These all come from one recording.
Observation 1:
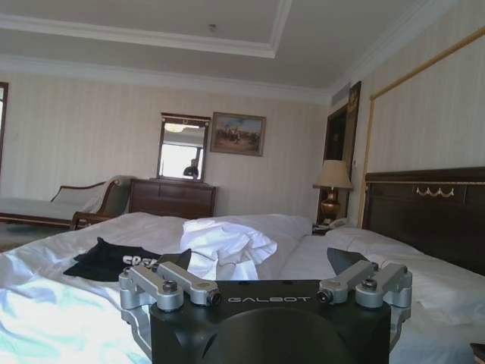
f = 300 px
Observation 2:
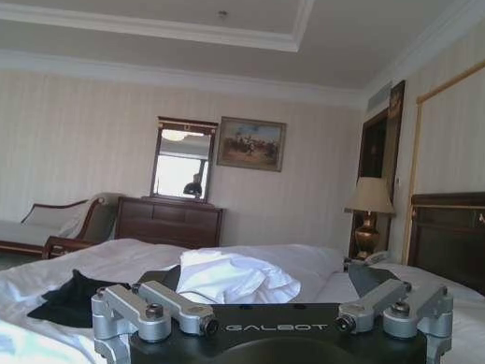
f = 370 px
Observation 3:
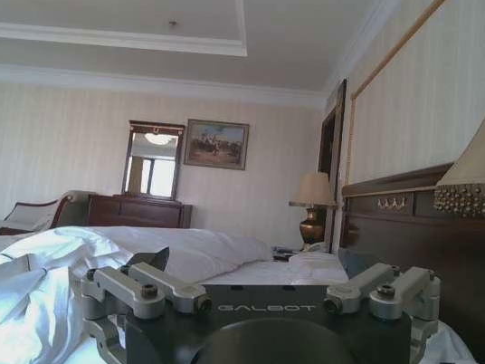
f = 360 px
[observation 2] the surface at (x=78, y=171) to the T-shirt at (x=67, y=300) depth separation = 3.35 m
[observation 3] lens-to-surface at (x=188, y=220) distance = 4.28 m
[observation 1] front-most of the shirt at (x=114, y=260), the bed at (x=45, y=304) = The bed
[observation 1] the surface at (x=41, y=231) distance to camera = 3.92 m
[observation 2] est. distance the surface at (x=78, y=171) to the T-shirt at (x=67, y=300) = 3.68 m
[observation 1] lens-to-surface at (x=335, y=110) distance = 4.10 m
